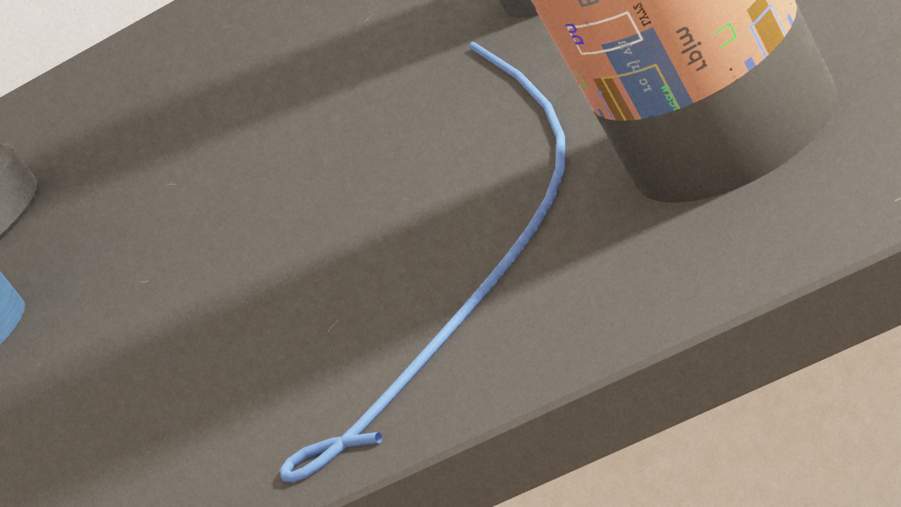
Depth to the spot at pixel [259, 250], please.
80.6 centimetres.
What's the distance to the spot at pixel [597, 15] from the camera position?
58.6 centimetres.
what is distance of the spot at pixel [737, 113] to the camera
59.9 centimetres.
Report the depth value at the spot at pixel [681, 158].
61.2 centimetres.
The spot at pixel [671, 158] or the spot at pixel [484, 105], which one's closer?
The spot at pixel [671, 158].
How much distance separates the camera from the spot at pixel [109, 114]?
114.3 centimetres.
